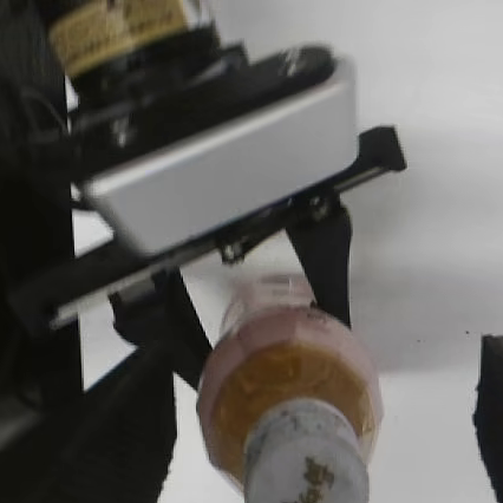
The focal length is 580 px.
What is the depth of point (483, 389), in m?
0.12
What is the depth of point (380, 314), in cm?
35.4
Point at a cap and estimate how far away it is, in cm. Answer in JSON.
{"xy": [306, 491], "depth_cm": 13.3}
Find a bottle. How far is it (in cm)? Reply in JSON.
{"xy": [287, 377], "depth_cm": 17.1}
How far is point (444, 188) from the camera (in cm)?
35.5
